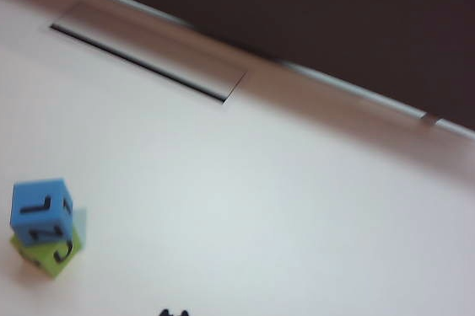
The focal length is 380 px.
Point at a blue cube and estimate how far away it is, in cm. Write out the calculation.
Pixel: (41, 211)
Edges: (38, 181), (44, 242)
Apparent size = sqrt((44 - 38)**2 + (242 - 181)**2) = 61 px
Actual size ~ 6.6 cm
Depth = focal length * actual size / apparent size = 380 * 6.6 / 61 = 41.1 cm
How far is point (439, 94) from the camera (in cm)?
58.5
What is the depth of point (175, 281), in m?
0.464
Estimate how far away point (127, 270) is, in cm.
47.0
